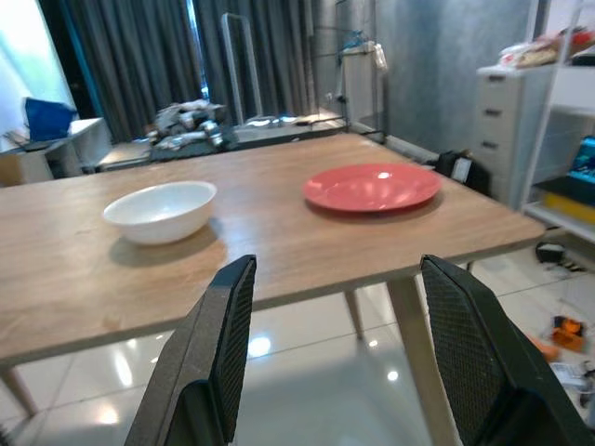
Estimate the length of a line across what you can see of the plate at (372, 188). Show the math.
Actual size ≈ 19.7 cm
Edges: (303, 194), (442, 182)
Size in pixels = √((442 − 303)² + (194 − 182)²) = 140 px
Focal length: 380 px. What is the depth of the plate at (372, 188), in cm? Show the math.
Depth = focal length × actual size ÷ size in pixels = 380 × 19.7 ÷ 140 = 53.5 cm
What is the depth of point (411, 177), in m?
0.57
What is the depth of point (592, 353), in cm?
104.7
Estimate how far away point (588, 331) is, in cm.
113.0
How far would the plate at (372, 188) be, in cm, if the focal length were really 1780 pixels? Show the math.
Depth = focal length × actual size ÷ size in pixels = 1780 × 19.7 ÷ 140 = 250.5 cm
